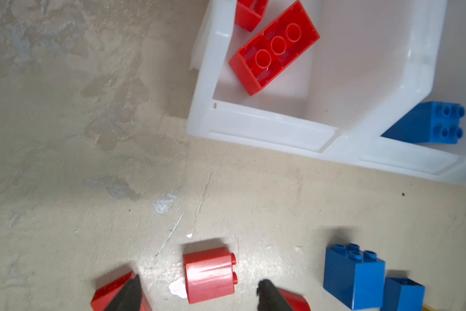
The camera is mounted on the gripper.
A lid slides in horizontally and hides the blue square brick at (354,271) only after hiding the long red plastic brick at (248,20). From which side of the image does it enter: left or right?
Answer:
left
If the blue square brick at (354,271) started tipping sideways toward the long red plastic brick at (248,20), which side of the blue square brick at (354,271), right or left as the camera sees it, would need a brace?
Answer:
left
